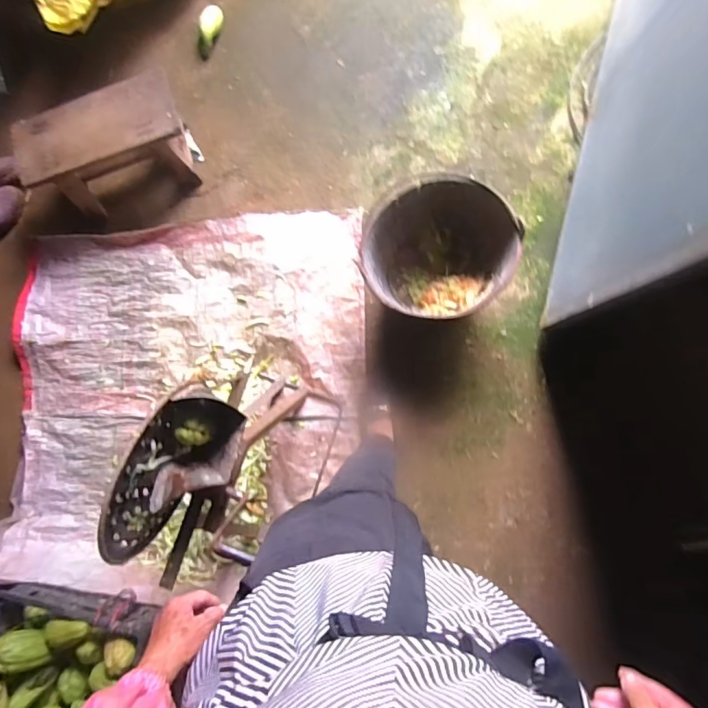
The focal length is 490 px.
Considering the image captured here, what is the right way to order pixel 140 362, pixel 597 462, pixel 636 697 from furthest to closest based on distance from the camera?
pixel 597 462 → pixel 140 362 → pixel 636 697

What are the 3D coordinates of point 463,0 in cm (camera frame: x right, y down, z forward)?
(30.2, -97.8, 134.9)

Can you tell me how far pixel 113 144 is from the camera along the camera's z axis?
3.831ft

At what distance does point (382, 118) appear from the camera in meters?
1.341

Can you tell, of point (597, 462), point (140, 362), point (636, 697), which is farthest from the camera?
point (597, 462)

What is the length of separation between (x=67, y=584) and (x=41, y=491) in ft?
0.980

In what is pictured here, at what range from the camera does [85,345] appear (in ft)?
4.392

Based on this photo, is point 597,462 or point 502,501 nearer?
point 502,501

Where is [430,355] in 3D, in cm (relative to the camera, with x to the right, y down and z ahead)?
(19.7, 0.4, 126.2)

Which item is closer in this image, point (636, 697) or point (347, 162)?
point (636, 697)

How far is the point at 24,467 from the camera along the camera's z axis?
1338 millimetres

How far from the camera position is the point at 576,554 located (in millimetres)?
1212

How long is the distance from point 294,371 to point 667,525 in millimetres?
1057

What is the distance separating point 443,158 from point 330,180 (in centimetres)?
31.0

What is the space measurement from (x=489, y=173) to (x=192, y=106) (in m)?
0.846

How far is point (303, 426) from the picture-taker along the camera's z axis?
4.221ft

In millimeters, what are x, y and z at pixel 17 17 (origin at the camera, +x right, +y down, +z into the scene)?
(-939, -938, 1357)

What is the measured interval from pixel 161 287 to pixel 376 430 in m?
0.705

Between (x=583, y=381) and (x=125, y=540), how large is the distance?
1.291 m

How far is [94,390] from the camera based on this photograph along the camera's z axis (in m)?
1.350

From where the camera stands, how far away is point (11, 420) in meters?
1.465

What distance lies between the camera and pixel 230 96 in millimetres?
1391

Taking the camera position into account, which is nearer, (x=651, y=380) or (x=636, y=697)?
(x=636, y=697)
